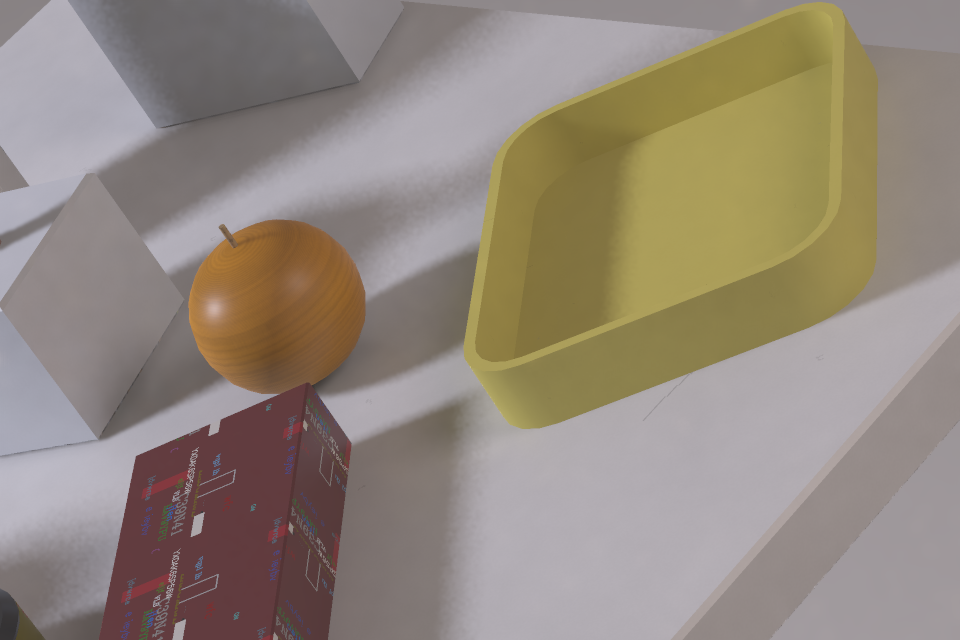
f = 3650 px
Need depth of the tray near (677,218) from the camera.
1.35m
Is the point at (661,602) more distant from the camera than 0.5m? Yes or no?
Yes
What's the depth to the point at (824,34)?
1.37m
I need to know: is the point at (229,314) over 0.6m from the camera? Yes or no?
Yes
From the camera, how far is the point at (122,290)?
1.47m
Estimate how far from the lens the point at (737,22) is.
2.91m
Q: distance between the point at (229,314) and the tray near (677,218)?
0.17m
Camera distance of the point at (825,216)?
1.25m
